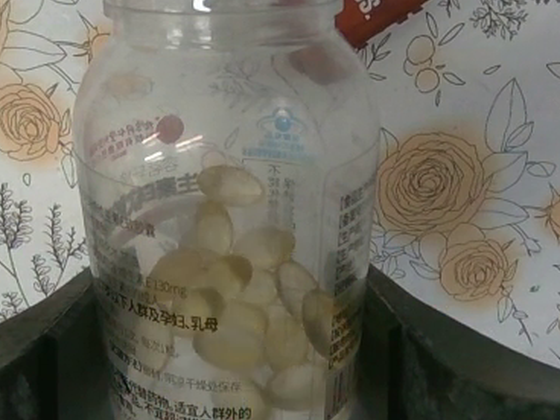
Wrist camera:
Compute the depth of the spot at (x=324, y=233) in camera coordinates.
Somewhere near 9.3 cm.
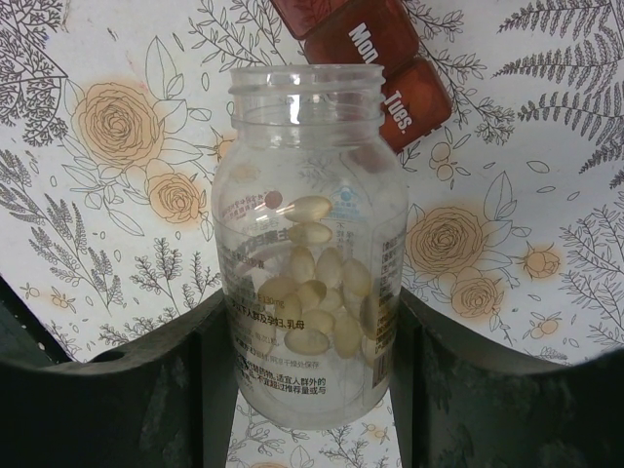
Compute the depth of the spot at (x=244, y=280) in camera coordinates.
Somewhere near 9.1 cm.
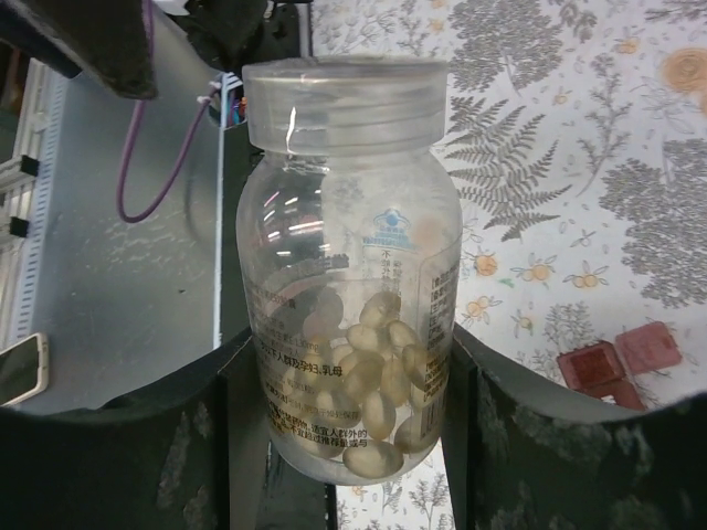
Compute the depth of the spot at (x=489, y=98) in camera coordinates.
Somewhere near 40.5 cm.
